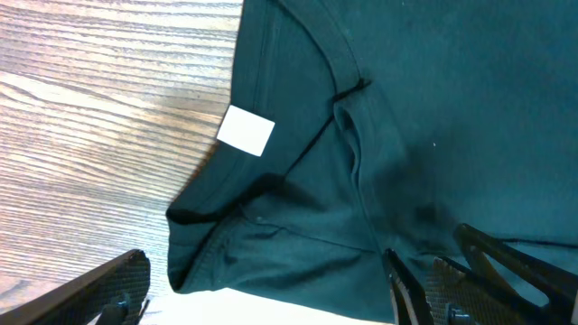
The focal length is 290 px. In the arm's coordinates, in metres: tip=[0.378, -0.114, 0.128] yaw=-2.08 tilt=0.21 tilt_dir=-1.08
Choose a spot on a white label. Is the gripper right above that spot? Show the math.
White label: pixel (246, 129)
Spot straight below the gripper: (269, 158)
Gap right in the picture ~ -0.017 m
Gap up in the picture ~ 0.022 m
Picture right, in the arm's axes = (cos(yaw), sin(yaw)) = (cos(-2.08), sin(-2.08)) = (-0.487, -0.873)
Picture up, in the arm's axes = (-sin(yaw), cos(yaw)) = (0.873, -0.487)
Move = gap right * picture right + gap up * picture up = -0.017 * (-0.487, -0.873) + 0.022 * (0.873, -0.487) = (0.027, 0.004) m
Target = tip + move = (0.378, -0.114) + (0.027, 0.004) = (0.405, -0.110) m
Distance to move = sqrt(0.027**2 + 0.004**2) = 0.027 m
Lined up (within 0.02 m)? 0.027 >= 0.02, so no
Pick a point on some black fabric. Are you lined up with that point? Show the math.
Black fabric: pixel (430, 148)
Spot straight below the gripper: (269, 158)
Gap right in the picture ~ 0.129 m
Gap up in the picture ~ 0.007 m
Picture right, in the arm's axes = (cos(yaw), sin(yaw)) = (cos(-2.08), sin(-2.08)) = (-0.487, -0.873)
Picture up, in the arm's axes = (-sin(yaw), cos(yaw)) = (0.873, -0.487)
Move = gap right * picture right + gap up * picture up = 0.129 * (-0.487, -0.873) + 0.007 * (0.873, -0.487) = (-0.057, -0.116) m
Target = tip + move = (0.378, -0.114) + (-0.057, -0.116) = (0.321, -0.230) m
Distance to move = sqrt((-0.057)**2 + (-0.116)**2) = 0.129 m
Lined up (within 0.02 m)? 0.129 >= 0.02, so no
